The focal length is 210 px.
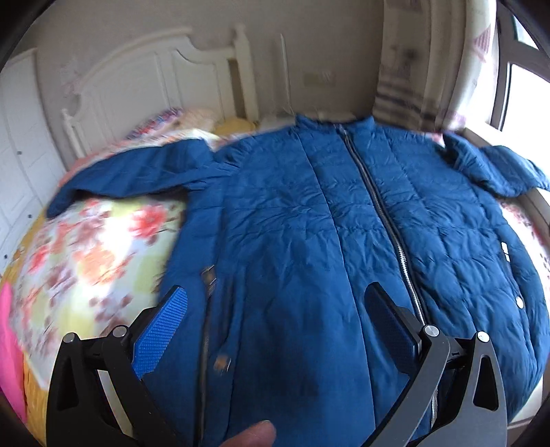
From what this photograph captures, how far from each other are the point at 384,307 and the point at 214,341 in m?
0.142

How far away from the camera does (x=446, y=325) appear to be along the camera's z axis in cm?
12.8

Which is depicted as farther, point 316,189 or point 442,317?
point 316,189

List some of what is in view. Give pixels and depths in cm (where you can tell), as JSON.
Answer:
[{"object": "blue puffer jacket", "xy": [327, 248], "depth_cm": 20.6}, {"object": "blue quilted zip-up jacket", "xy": [344, 241], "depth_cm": 21.1}, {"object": "floral quilt", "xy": [93, 254]}]

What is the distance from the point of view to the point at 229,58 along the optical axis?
2.693 ft

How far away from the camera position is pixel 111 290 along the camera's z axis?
21.1 cm

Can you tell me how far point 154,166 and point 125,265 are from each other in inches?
7.82

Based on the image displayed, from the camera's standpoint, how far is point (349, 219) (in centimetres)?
23.6

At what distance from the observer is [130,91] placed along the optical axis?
34.10 inches

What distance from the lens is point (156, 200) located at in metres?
0.330

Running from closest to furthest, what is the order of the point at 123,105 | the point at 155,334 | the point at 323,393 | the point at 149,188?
the point at 155,334 < the point at 323,393 < the point at 149,188 < the point at 123,105

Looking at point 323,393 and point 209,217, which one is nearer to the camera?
point 323,393

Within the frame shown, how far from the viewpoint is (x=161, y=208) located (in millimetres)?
318

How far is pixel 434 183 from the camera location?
27.3 centimetres

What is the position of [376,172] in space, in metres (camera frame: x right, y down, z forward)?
(0.160, -0.088, 0.305)

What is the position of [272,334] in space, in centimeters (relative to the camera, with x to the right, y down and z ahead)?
(-0.3, 8.6, 15.5)

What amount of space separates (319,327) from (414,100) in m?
0.984

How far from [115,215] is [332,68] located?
3.873ft
